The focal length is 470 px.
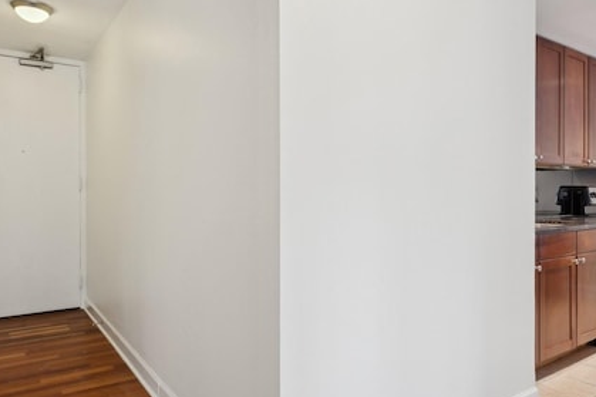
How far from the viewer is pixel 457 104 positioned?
6.46 ft

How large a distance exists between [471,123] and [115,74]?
8.34 ft

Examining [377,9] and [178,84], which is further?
[178,84]

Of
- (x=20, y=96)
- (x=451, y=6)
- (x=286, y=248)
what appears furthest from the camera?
(x=20, y=96)

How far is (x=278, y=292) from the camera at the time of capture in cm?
146

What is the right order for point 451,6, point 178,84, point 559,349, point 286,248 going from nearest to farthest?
1. point 286,248
2. point 451,6
3. point 178,84
4. point 559,349

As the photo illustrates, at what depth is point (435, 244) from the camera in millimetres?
1879

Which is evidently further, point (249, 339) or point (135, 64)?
point (135, 64)

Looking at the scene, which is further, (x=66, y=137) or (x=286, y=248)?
(x=66, y=137)

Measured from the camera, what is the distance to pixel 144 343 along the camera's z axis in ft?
9.32

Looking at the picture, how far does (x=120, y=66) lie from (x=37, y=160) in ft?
5.54

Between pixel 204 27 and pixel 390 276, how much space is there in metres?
1.29

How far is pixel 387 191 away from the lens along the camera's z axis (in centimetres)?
172

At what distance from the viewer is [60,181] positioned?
4503 millimetres

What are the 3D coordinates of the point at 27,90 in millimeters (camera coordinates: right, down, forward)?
(-2415, -968, 4382)

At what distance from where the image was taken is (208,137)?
198 cm

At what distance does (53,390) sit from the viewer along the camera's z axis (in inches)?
108

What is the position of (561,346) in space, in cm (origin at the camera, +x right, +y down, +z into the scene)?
(162, 91, 276)

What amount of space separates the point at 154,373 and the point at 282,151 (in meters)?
1.79

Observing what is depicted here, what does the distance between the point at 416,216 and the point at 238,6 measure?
3.39ft

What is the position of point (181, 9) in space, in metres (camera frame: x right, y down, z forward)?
(-0.55, -0.90, 2.27)

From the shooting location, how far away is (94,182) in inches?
164

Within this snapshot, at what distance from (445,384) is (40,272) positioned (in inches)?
154
